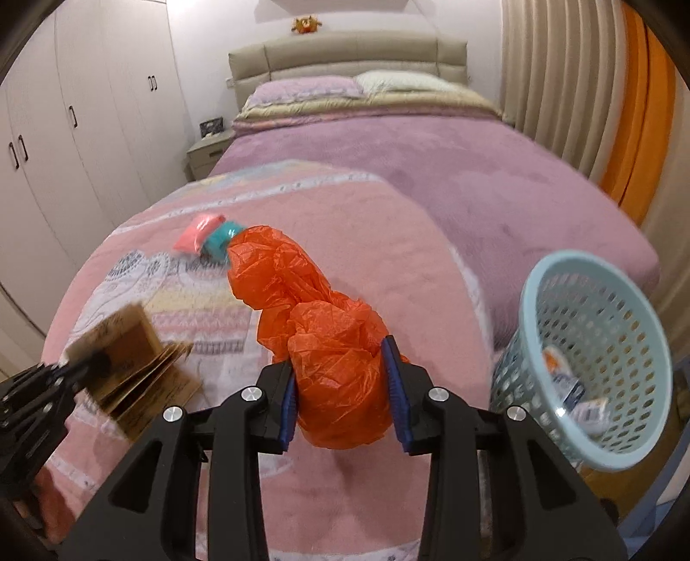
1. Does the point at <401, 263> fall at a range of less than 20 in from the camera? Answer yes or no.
yes
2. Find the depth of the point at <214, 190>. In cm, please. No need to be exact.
about 37 cm
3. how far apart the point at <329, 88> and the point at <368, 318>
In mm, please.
about 1641 mm
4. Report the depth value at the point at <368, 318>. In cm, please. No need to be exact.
about 12 cm
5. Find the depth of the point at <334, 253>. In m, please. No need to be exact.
about 0.25 m
